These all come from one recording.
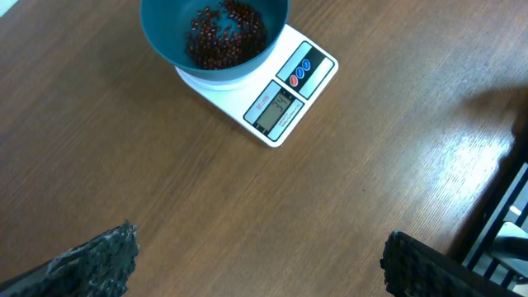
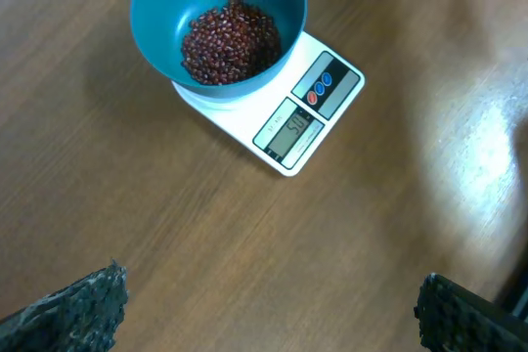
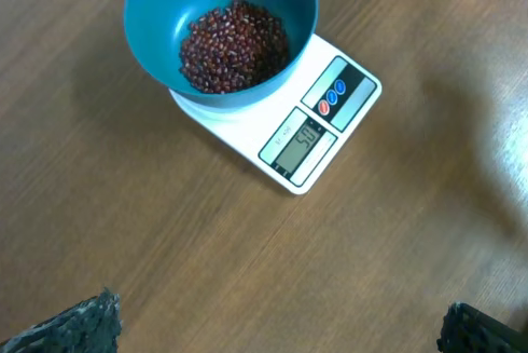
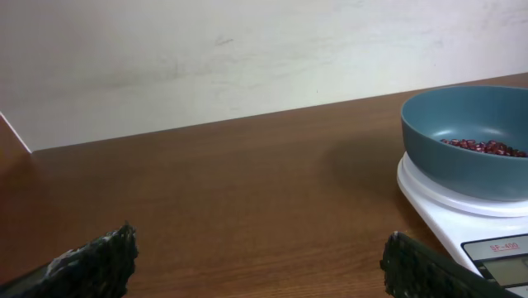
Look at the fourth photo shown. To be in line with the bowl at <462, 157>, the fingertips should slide 17.5 cm to the right.
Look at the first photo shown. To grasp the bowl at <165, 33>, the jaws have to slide left.
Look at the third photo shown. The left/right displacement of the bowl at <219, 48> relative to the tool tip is 6.8 cm to the left.
